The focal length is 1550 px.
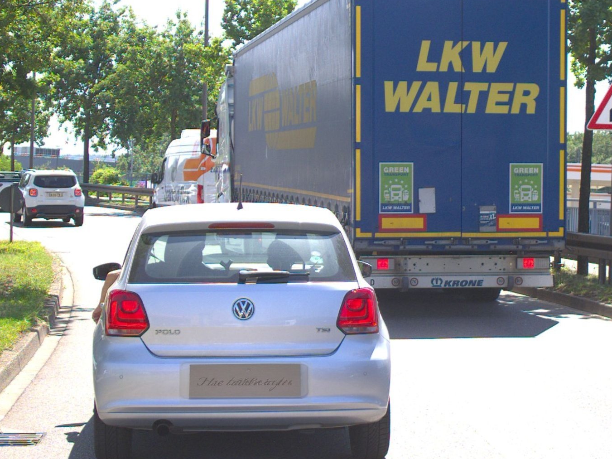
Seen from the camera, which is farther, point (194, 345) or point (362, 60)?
point (362, 60)

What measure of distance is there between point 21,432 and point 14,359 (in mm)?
2912

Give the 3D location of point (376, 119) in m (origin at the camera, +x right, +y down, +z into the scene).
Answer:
(0.80, -1.23, 17.57)

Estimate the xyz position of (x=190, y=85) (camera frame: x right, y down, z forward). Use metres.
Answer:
(-4.19, -5.22, 56.62)

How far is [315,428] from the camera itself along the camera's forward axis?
8085 millimetres

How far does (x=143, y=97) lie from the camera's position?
58.6m

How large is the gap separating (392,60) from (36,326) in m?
5.32

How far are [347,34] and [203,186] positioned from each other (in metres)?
22.3

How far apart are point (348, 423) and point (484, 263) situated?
10.4 metres

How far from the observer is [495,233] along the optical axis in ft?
59.0

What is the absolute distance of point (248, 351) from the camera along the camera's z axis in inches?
318

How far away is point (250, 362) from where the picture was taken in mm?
8081

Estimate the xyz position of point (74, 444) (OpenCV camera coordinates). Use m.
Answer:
(-1.41, 1.30, 9.45)

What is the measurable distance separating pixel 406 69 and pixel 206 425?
1031 centimetres

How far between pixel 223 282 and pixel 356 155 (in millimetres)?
8811

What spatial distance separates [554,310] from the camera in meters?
19.4

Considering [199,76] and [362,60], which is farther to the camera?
[199,76]

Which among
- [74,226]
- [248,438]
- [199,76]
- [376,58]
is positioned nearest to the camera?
[248,438]

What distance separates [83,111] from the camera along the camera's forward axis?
72.4 metres

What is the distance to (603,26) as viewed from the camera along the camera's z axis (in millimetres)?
21249

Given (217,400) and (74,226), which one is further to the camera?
(74,226)

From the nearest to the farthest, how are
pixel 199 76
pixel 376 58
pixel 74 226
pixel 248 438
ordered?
1. pixel 248 438
2. pixel 376 58
3. pixel 74 226
4. pixel 199 76

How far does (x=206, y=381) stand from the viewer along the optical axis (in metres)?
8.01
